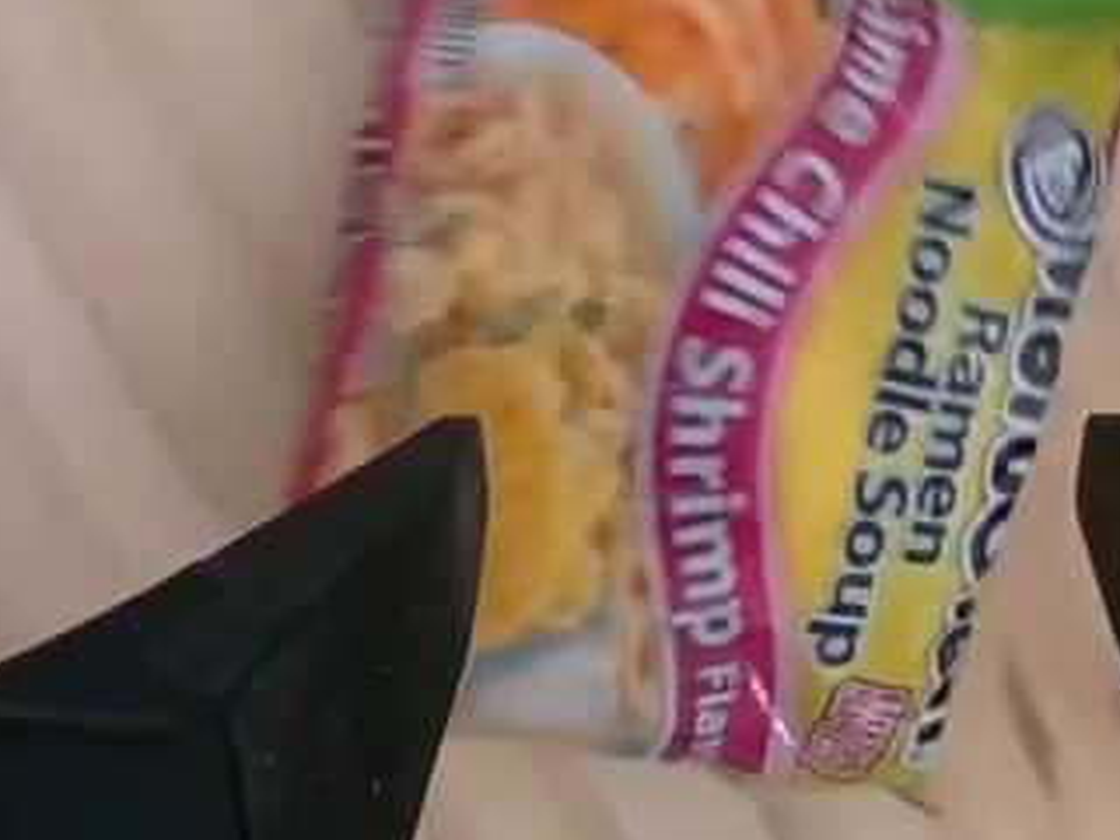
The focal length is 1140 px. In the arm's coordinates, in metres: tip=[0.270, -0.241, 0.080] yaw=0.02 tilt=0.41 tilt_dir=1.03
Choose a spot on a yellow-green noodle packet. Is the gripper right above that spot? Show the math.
Yellow-green noodle packet: pixel (719, 309)
Where the gripper would land: (691, 396)
Offset right in the image ≈ 0.004 m
Offset up in the image ≈ 0.012 m
Image right, in the arm's axes = (cos(yaw), sin(yaw)) = (cos(0.02), sin(0.02)) = (1.000, 0.020)
Image up, in the arm's axes = (-sin(yaw), cos(yaw)) = (-0.020, 1.000)
Move = offset right × image right + offset up × image up = 0.004 × (1.000, 0.020) + 0.012 × (-0.020, 1.000) = (0.004, 0.012) m
New position = tip + move = (0.270, -0.241) + (0.004, 0.012) = (0.274, -0.229) m
Length of the move = √(0.004² + 0.012²) = 0.013 m
Lined up (within 0.02 m)? 0.013 < 0.02, so yes
